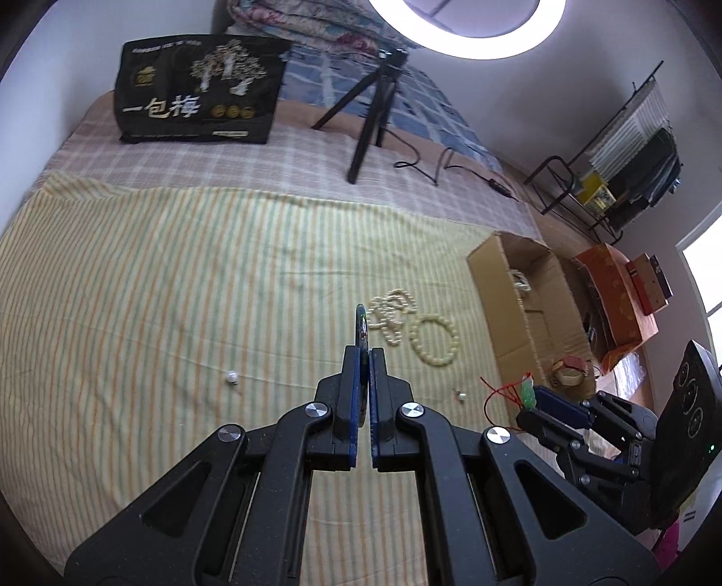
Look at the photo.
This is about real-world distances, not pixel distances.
Straight-line distance, the spot at pixel (211,109) to the spot at pixel (147,219): seventeen centimetres.
Seen from the camera, of the spot at pixel (233,152) and the spot at pixel (493,102) the further one is the spot at pixel (493,102).
In this image, the depth of the spot at pixel (571,425) is roughly fourteen centimetres.
The range from the camera to the spot at pixel (211,109) is twenty-six centimetres.
